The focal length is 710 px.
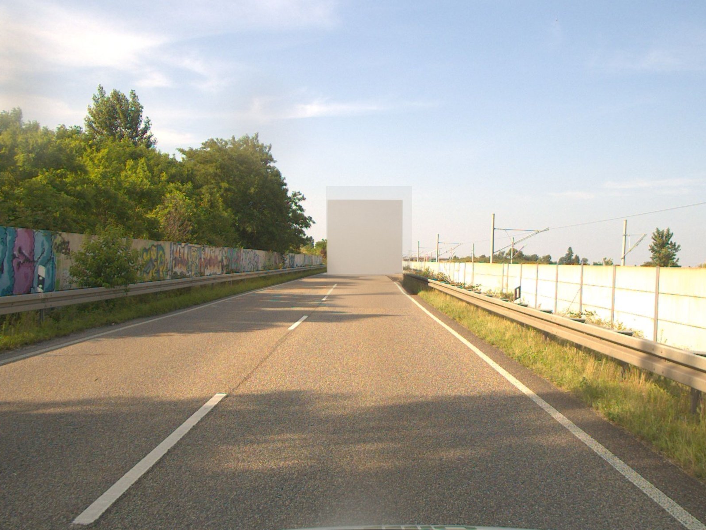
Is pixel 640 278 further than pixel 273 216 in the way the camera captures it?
No

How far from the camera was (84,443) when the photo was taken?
6044 mm

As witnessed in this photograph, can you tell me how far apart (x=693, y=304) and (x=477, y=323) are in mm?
12823

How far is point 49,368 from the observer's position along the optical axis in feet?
32.8

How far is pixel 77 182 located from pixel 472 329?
15804mm

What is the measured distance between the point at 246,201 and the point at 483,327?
45.8 meters

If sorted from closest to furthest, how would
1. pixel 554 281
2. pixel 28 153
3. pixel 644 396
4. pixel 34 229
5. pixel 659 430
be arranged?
pixel 659 430, pixel 644 396, pixel 34 229, pixel 28 153, pixel 554 281

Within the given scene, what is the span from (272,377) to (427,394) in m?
2.28

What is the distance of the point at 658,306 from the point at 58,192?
2227cm

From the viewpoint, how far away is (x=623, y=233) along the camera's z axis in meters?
67.0

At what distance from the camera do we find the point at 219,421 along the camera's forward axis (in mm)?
6901

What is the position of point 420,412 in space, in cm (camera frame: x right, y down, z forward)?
(70, 146, 737)

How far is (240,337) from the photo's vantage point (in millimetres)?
14153

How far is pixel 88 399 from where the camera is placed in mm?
7870

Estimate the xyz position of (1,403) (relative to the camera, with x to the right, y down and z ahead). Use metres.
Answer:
(-3.65, 1.37, 7.57)

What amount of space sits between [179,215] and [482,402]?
30.6 meters

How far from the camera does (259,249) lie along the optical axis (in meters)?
62.0

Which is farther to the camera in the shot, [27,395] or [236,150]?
[236,150]

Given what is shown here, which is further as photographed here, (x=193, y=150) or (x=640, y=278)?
(x=193, y=150)

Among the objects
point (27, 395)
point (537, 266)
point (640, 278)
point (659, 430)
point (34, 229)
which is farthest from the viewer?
point (537, 266)

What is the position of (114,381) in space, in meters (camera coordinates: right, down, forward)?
(-3.00, 1.39, 9.10)

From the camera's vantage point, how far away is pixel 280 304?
24.5 m

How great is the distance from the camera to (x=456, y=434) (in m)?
6.38
